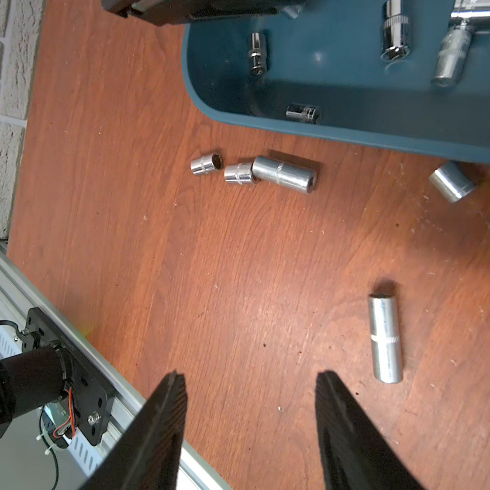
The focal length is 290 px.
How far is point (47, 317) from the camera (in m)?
0.417
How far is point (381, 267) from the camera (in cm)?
19.2
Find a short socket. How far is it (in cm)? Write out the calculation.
Position in the image: (209, 163)
Opposite edges: (191, 170), (222, 159)
Size in the image = √((222 − 191)² + (170 − 159)²) = 33 px
True size ≈ 2.8 cm
Depth = focal length × true size / size in the image = 290 × 2.8 / 33 = 24.6 cm
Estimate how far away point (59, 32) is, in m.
0.413
